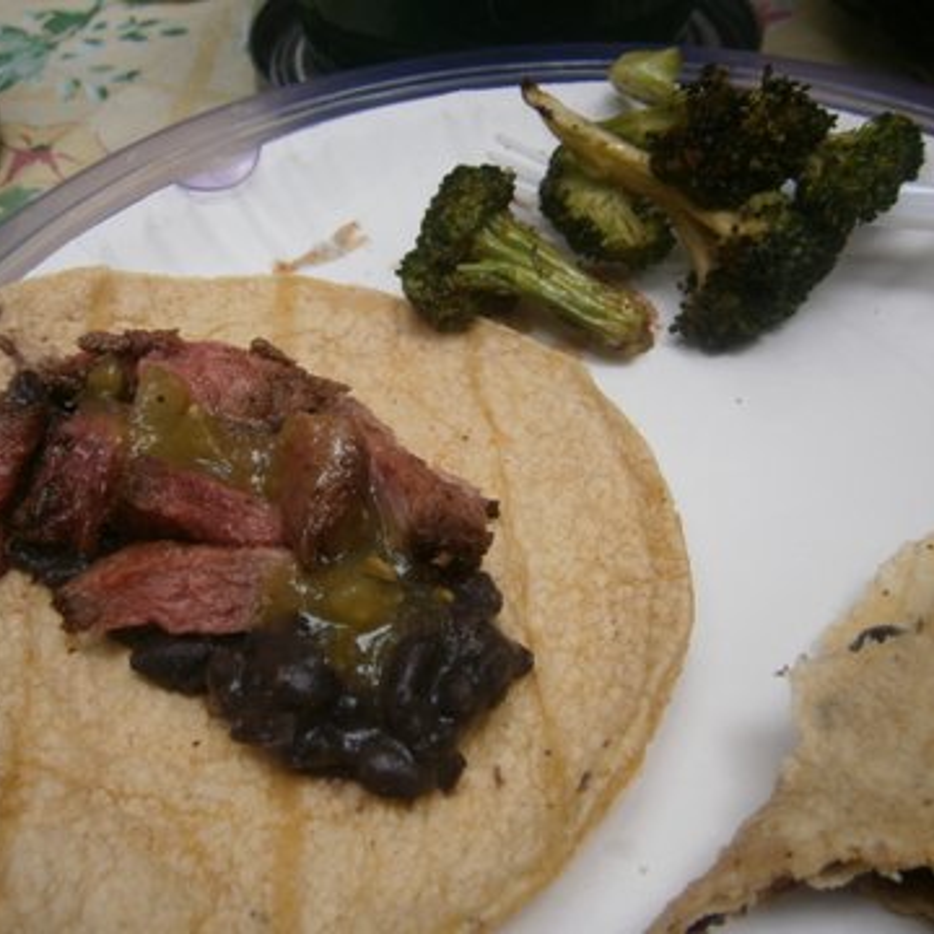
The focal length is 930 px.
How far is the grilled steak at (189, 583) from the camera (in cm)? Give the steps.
Opposite edges: (62, 586), (283, 591)
Physical size ≈ 3.0 cm
Size in the image = √((283 − 62)² + (591 − 586)²) = 221 px
Distance = focal length × physical size / size in the image = 930 × 3.0 / 221 = 12.6 cm
